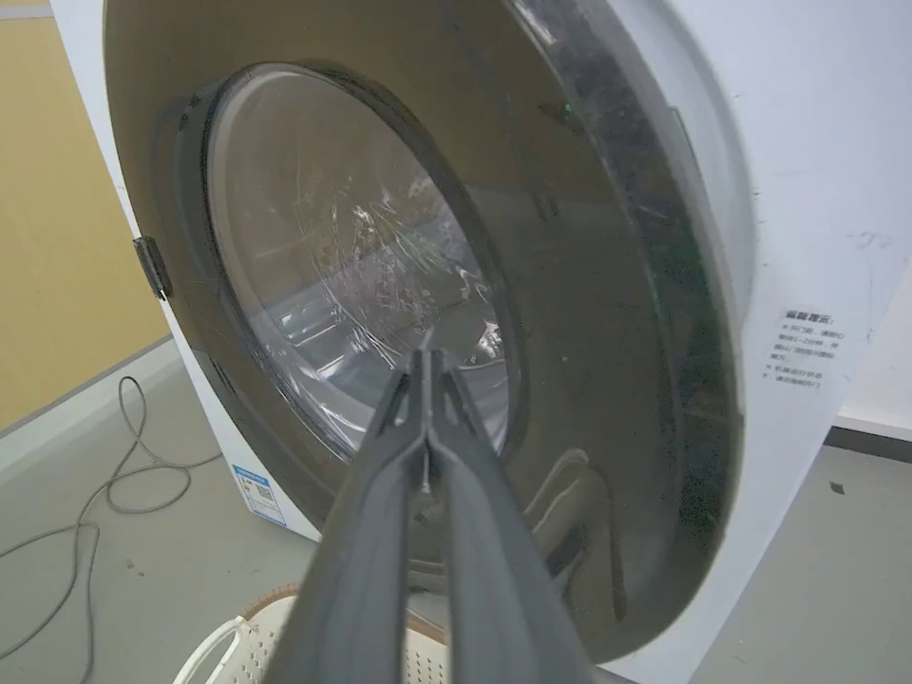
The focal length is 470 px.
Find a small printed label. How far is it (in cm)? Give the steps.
Location: (810, 340)
Edges: (776, 338), (833, 361)
Apparent size = √((833 − 776)² + (361 − 338)²) = 61 px
True size ≈ 3.2 cm
Distance from the camera = focal length × true size ÷ apparent size = 470 × 3.2 ÷ 61 = 24.7 cm
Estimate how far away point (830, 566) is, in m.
0.611
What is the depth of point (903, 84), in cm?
18.1
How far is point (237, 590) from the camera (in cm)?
66.2
